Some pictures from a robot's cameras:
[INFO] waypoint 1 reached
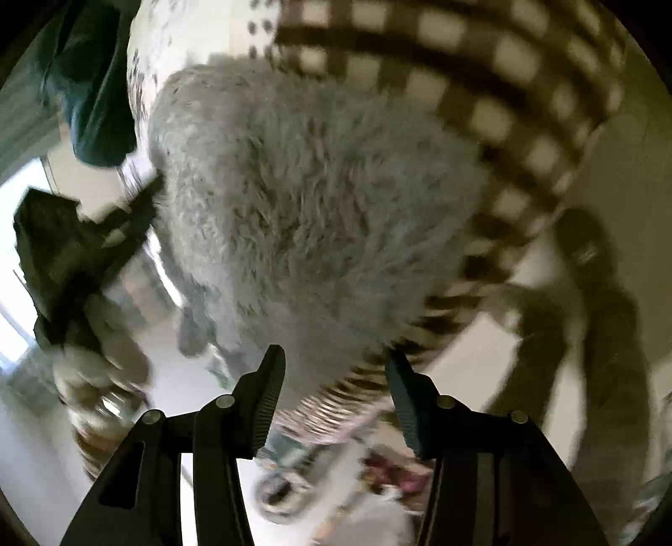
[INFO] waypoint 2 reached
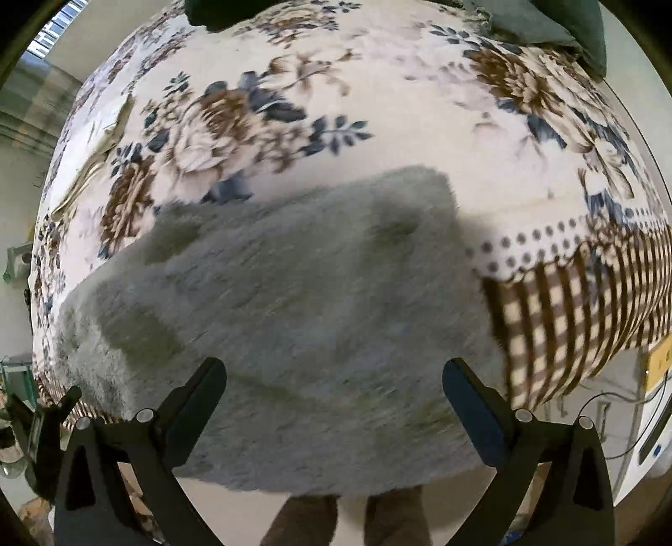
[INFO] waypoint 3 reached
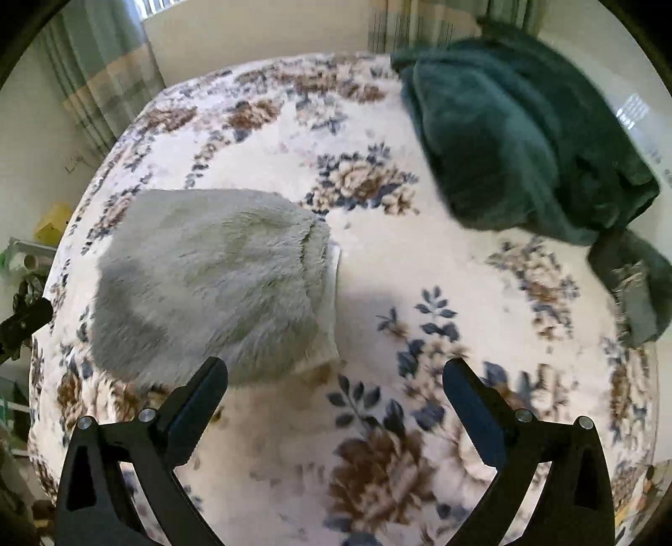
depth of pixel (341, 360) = 37.0 centimetres
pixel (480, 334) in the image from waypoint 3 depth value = 37.7 centimetres
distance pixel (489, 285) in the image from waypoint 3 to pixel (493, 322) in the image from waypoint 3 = 6.9 centimetres
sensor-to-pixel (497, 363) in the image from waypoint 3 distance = 35.1 centimetres
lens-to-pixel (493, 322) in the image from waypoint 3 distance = 38.4 centimetres
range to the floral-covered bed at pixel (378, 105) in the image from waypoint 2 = 22.8 centimetres
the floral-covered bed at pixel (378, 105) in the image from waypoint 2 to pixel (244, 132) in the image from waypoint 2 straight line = 15.8 centimetres
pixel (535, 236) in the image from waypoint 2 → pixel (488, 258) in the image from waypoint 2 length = 6.0 centimetres
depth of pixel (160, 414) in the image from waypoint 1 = 6.5 centimetres
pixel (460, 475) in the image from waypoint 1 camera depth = 4.4 centimetres
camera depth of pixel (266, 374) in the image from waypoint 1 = 10.1 centimetres
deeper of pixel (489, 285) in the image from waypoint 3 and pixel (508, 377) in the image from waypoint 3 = pixel (489, 285) in the image from waypoint 3
